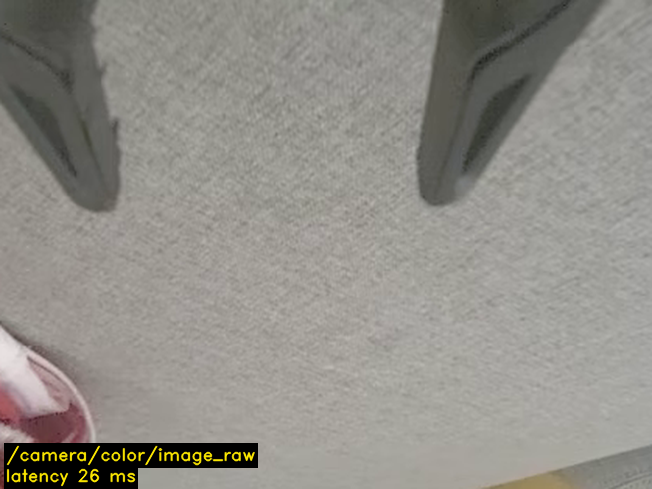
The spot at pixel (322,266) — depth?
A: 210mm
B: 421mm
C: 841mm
A
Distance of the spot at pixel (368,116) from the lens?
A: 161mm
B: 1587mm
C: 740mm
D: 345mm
A
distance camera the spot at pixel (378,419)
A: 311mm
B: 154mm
A
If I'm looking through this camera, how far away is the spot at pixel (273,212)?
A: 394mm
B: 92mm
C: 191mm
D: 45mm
C
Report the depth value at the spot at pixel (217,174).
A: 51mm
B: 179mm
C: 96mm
B
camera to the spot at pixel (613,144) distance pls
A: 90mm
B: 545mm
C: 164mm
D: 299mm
C
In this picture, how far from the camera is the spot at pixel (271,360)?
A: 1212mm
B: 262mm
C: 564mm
B
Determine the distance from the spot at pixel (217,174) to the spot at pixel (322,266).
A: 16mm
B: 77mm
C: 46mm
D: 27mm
C
